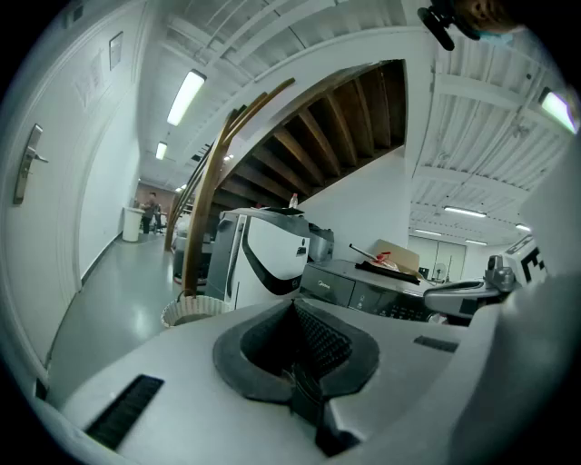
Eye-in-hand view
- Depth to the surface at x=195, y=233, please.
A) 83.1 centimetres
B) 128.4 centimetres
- B)
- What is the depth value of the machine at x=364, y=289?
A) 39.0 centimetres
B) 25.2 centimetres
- A)
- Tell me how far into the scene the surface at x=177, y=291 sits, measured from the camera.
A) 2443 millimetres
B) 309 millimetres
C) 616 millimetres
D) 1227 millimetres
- D)
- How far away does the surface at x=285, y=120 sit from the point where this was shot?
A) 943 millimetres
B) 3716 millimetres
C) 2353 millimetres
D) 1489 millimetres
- A)
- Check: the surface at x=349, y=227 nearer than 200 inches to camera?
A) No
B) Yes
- B)
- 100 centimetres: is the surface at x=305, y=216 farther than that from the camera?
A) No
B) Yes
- B)
